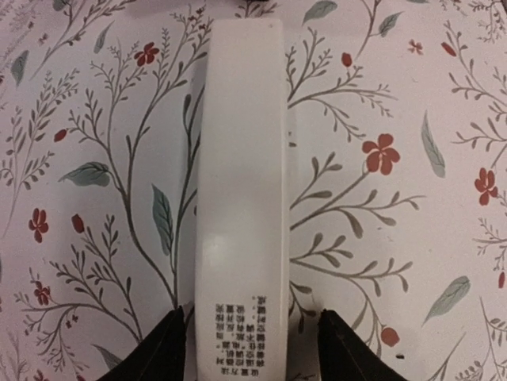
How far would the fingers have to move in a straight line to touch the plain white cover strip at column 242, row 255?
Looks like 3.7 centimeters.

